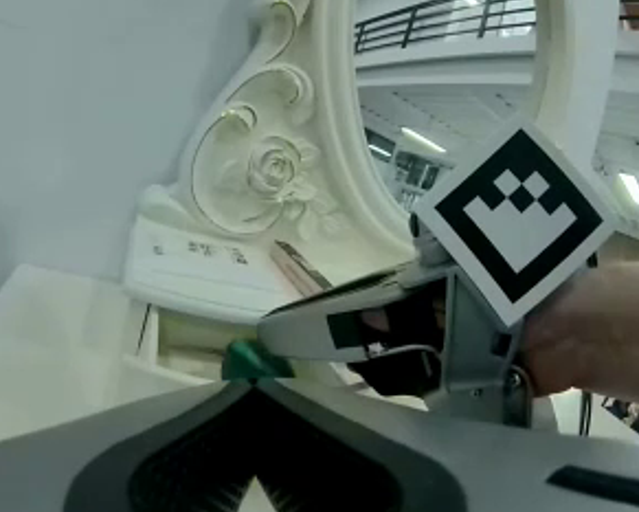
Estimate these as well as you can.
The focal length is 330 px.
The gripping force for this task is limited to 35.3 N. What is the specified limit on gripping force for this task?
35.3 N
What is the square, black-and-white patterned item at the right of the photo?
A fiducial marker
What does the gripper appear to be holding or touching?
The gripper appears to be touching a green object near the open drawer.
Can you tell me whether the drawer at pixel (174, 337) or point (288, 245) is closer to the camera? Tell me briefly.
It looks like the drawer at pixel (174, 337) is nearer.
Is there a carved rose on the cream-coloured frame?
Yes, a carved rose decorates the frame.
